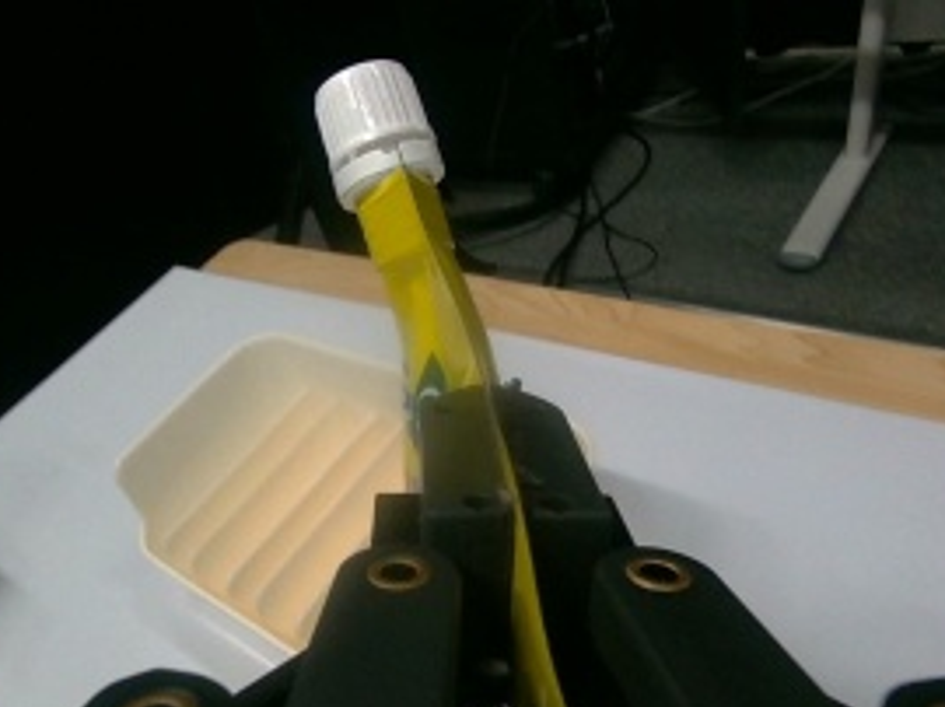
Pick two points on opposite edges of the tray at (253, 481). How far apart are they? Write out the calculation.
Actual size ≈ 14.6 cm
Edges: (191, 584), (338, 354)
Size in the image = √((338 − 191)² + (584 − 354)²) = 273 px
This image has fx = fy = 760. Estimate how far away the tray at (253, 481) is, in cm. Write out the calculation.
Distance from the camera = focal length × actual size / size in the image = 760 × 14.6 / 273 = 40.6 cm
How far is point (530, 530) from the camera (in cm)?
8.1
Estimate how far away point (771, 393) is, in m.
0.434
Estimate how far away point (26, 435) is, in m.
0.613
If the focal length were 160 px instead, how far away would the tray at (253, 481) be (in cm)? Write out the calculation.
Distance from the camera = focal length × actual size / size in the image = 160 × 14.6 / 273 = 8.6 cm
